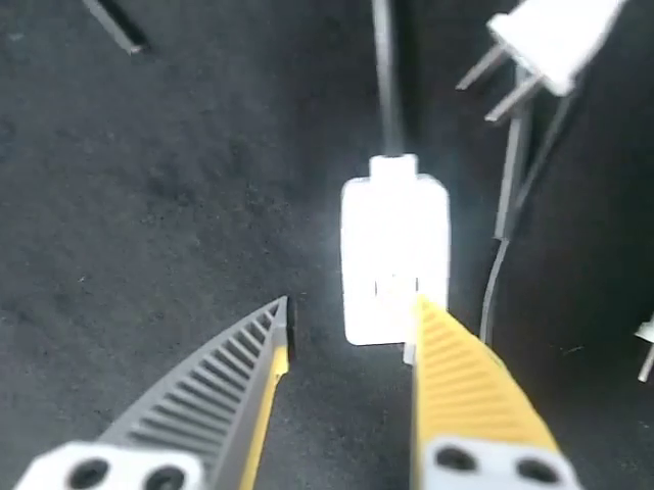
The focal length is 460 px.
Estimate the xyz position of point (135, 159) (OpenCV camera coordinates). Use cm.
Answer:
(-5.6, -2.4, 14.4)

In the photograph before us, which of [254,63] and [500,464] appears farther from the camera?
[254,63]

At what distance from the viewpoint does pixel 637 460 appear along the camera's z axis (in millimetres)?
190

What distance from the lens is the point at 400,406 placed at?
0.592ft

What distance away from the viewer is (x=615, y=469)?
0.192 metres

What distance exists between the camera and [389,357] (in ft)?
0.562

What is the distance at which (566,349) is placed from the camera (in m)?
0.169

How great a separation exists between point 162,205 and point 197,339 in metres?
0.052

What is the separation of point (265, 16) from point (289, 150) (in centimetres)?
3.7

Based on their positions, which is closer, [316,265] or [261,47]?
[261,47]

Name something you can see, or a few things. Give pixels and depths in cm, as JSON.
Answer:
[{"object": "two-prong plug", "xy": [552, 36], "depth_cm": 11.3}, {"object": "white outlet socket", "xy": [394, 256], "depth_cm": 13.5}]

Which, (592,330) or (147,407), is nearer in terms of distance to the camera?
(147,407)

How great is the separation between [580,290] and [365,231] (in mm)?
83

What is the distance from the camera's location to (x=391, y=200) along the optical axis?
0.434ft

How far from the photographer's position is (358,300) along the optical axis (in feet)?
0.464

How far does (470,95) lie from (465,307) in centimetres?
7.2

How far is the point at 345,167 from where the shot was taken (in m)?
0.144

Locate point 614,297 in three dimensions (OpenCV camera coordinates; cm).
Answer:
(10.3, 2.0, 16.0)
